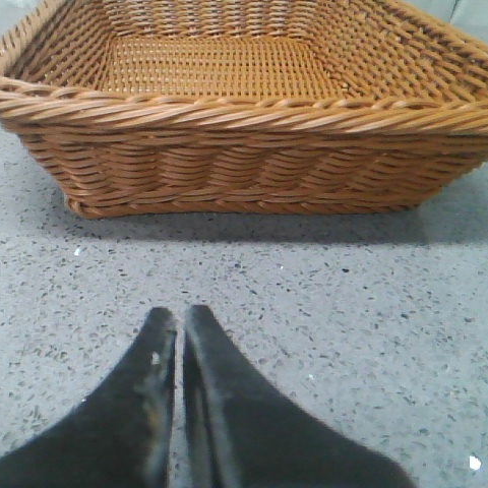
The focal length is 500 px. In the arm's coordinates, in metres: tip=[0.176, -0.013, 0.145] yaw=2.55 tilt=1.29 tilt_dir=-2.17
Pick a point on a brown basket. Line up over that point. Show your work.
Brown basket: pixel (239, 153)
Spot straight below the gripper: (166, 460)
Gap right in the picture ≈ 0.025 m
Gap up in the picture ≈ 0.100 m
Picture right, in the arm's axes = (cos(yaw), sin(yaw)) = (cos(2.55), sin(2.55)) = (-0.830, 0.558)
Picture up, in the arm's axes = (-sin(yaw), cos(yaw)) = (-0.558, -0.830)
Move = gap right * picture right + gap up * picture up = 0.025 * (-0.830, 0.558) + 0.100 * (-0.558, -0.830) = (-0.077, -0.069) m
Target = tip + move = (0.176, -0.013) + (-0.077, -0.069) = (0.099, -0.082) m
Length of the move = sqrt((-0.077)^2 + (-0.069)^2) = 0.103 m
Lined up before moving (within 0.02 m)? 0.103 >= 0.02, so no
